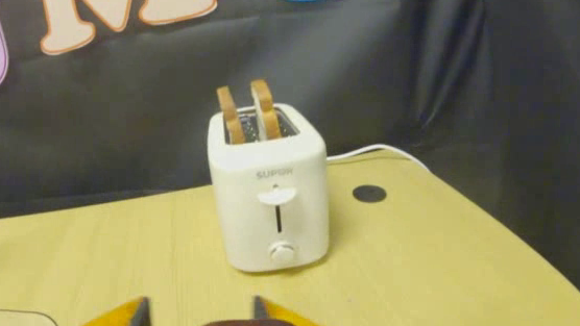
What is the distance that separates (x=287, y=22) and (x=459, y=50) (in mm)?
384

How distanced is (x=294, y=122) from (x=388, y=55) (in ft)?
1.138

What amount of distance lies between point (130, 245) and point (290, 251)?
0.237 metres

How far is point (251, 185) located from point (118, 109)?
0.410 m

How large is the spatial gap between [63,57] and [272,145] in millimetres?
488

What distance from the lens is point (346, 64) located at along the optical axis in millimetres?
596

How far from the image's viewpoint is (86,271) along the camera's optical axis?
0.355 m

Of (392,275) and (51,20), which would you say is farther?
(51,20)

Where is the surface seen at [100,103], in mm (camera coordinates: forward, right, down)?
(548, -354, -133)

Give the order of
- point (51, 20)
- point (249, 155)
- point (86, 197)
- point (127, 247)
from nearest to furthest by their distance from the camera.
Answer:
point (249, 155), point (127, 247), point (51, 20), point (86, 197)

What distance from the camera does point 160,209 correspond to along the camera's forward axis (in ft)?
1.644

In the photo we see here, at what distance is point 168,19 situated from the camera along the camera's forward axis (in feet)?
1.724

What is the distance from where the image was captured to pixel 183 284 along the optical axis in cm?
34.2

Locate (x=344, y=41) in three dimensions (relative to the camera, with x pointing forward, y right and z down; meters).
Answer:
(0.585, 0.114, -0.256)

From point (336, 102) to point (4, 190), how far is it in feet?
2.450

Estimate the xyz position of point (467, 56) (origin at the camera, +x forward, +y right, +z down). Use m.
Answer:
(0.631, 0.411, -0.259)

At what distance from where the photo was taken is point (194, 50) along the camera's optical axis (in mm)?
557

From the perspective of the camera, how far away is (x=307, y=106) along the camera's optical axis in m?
0.610

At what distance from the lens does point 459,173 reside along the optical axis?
2.321ft

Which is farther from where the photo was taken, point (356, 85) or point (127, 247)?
point (356, 85)

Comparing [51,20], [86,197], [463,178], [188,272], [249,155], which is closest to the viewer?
[249,155]

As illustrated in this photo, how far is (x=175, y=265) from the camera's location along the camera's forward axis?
37.4 centimetres

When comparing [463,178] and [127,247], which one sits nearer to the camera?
[127,247]
